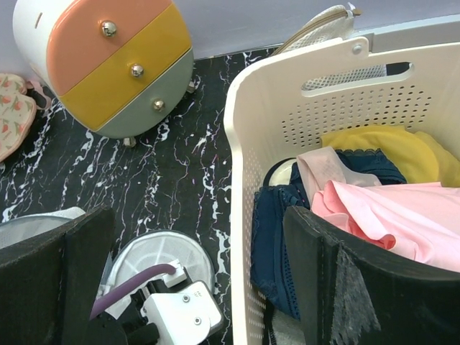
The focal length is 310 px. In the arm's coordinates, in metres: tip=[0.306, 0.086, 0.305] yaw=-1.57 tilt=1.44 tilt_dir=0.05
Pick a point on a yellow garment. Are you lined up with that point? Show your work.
Yellow garment: pixel (427, 164)
Spot straight below the gripper: (259, 283)
Offset right in the image: about 0.194 m
Offset up in the image: about 0.130 m
Image right, in the arm's axes = (cos(yaw), sin(yaw)) = (cos(-1.57), sin(-1.57)) = (0.001, -1.000)
Image up, in the arm's axes = (-sin(yaw), cos(yaw)) = (1.000, 0.001)
Move = offset right * image right + offset up * image up = 0.194 * (0.001, -1.000) + 0.130 * (1.000, 0.001) = (0.130, -0.194) m
Goal = tip + move = (0.306, 0.086) + (0.130, -0.194) = (0.436, -0.108) m
Length of the move = sqrt(0.130^2 + (-0.194)^2) = 0.234 m
Lined up (within 0.02 m)? 0.234 >= 0.02, so no
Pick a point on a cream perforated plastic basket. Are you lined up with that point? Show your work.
Cream perforated plastic basket: pixel (451, 98)
Spot straight below the gripper: (259, 283)
Offset right in the image: about 0.222 m
Offset up in the image: about 0.179 m
Image right, in the arm's axes = (cos(yaw), sin(yaw)) = (cos(-1.57), sin(-1.57)) = (0.001, -1.000)
Image up, in the arm's axes = (-sin(yaw), cos(yaw)) = (1.000, 0.001)
Move = offset right * image right + offset up * image up = 0.222 * (0.001, -1.000) + 0.179 * (1.000, 0.001) = (0.179, -0.222) m
Goal = tip + move = (0.306, 0.086) + (0.179, -0.222) = (0.485, -0.136) m
Length of the move = sqrt(0.179^2 + (-0.222)^2) = 0.285 m
Lined up (within 0.02 m)? 0.285 >= 0.02, so no
